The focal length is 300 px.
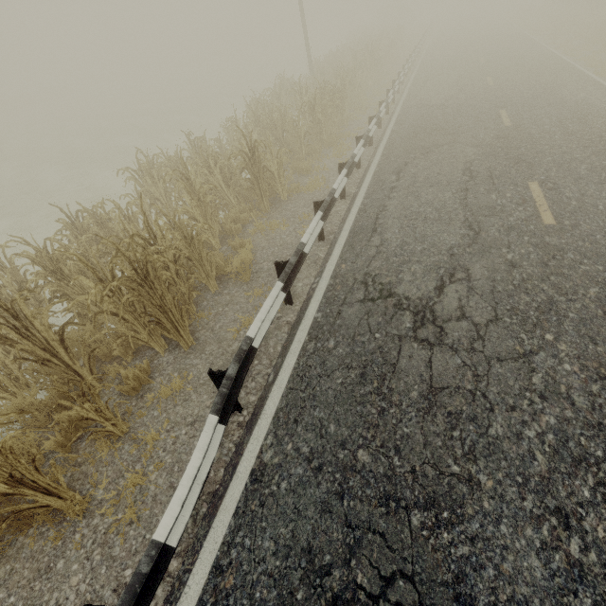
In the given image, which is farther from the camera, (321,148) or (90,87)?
(90,87)

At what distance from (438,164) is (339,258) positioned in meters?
4.60

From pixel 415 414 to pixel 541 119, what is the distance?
10748 millimetres

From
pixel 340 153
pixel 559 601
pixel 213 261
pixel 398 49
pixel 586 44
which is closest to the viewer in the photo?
pixel 559 601

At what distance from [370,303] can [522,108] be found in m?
10.6

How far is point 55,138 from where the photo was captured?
26.2m

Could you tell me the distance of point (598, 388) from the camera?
10.5ft

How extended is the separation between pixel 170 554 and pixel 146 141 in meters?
23.0

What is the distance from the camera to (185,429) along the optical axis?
390 centimetres

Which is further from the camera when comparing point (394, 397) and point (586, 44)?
point (586, 44)

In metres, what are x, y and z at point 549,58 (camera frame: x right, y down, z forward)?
(12.64, -12.55, 15.53)

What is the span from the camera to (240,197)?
28.6 feet

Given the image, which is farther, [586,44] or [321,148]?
[586,44]

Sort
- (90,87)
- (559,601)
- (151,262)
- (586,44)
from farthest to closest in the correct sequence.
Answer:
1. (90,87)
2. (586,44)
3. (151,262)
4. (559,601)

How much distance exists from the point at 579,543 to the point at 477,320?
2391 millimetres

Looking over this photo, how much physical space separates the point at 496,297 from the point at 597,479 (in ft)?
7.71

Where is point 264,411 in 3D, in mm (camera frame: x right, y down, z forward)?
(-474, 1340, 3744)

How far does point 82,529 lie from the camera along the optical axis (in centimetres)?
324

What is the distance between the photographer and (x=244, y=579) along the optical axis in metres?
2.60

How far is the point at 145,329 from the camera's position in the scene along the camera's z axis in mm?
4566

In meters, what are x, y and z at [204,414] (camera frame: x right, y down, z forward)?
(-1.30, 1.47, 4.02)

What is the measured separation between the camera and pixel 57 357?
4.03 metres
